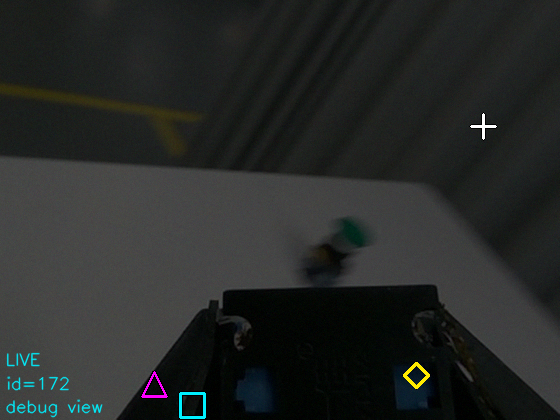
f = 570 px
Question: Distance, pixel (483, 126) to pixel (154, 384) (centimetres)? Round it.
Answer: approx 93cm

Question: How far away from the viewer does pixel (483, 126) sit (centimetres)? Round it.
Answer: 92cm.

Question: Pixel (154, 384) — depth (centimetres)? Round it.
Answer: It's roughly 8cm from the lens.

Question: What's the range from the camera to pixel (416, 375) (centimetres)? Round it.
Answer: That's 8cm.

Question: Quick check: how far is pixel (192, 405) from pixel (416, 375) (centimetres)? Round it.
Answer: It comes to 3cm.

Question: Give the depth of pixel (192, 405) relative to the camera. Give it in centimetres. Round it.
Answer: 7cm.

